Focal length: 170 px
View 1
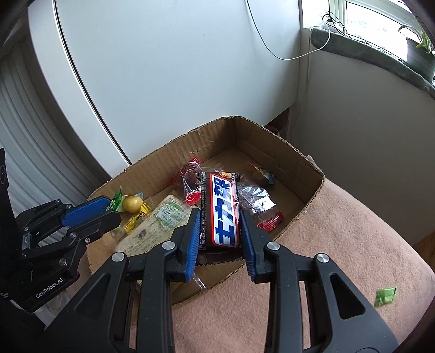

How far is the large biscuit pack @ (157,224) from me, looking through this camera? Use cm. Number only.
16.6
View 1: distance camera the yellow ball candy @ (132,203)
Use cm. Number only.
19.9
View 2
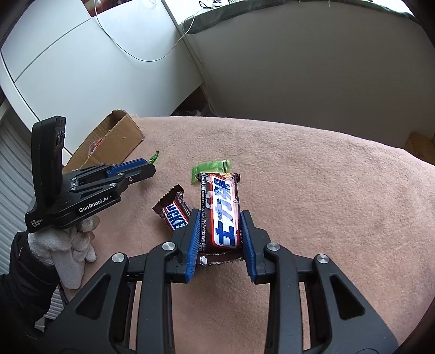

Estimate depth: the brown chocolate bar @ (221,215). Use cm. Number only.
10.9
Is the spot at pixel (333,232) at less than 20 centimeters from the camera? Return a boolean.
true
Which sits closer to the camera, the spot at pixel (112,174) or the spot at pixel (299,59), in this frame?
spot at pixel (112,174)
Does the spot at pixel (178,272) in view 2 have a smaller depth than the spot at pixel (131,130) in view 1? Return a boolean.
true
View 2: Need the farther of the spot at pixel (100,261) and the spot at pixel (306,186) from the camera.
spot at pixel (100,261)
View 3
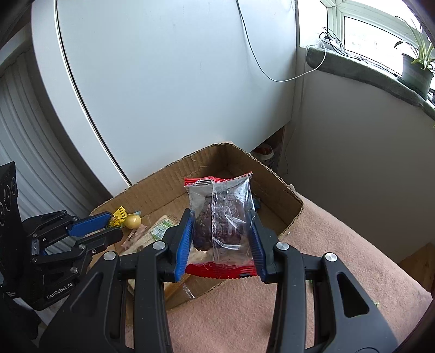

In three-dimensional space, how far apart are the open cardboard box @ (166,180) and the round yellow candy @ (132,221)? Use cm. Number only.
8.1
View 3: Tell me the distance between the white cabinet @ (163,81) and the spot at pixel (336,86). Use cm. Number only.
52.1
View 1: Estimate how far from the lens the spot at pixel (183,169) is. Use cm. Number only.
21.5
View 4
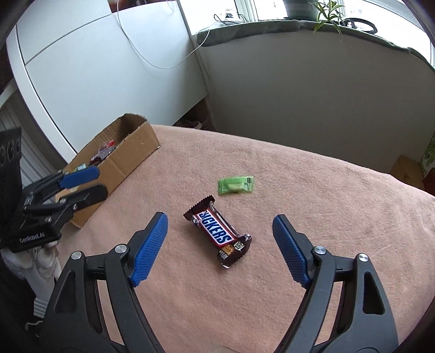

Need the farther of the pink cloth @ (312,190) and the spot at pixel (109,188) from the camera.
spot at pixel (109,188)
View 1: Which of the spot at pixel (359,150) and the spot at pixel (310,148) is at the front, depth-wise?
spot at pixel (359,150)
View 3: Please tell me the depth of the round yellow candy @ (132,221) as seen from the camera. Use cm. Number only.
21.5
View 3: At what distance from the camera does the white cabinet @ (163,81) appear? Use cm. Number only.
23.2
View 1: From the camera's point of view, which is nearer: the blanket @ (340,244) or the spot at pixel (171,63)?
blanket @ (340,244)
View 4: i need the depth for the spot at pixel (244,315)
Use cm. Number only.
11.5
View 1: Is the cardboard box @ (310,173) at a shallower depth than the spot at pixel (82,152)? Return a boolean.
true
